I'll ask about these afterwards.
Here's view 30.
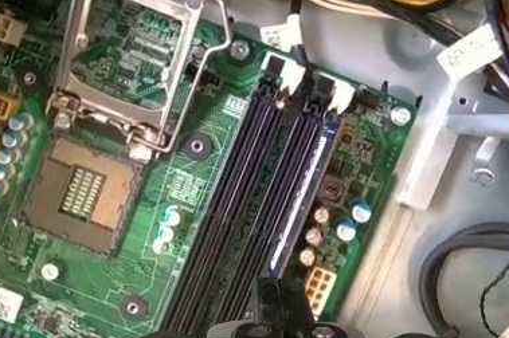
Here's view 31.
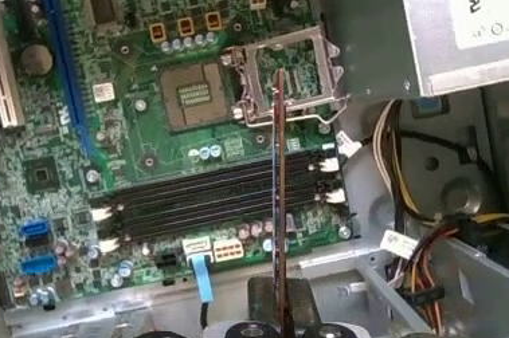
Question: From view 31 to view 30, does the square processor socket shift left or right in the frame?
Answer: left

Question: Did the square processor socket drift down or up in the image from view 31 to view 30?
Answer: down

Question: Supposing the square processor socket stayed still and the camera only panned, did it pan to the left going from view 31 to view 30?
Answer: no

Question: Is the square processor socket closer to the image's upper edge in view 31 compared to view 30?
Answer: yes

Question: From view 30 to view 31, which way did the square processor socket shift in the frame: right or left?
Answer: right

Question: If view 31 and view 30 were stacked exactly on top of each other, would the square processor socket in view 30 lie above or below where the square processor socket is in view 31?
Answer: below

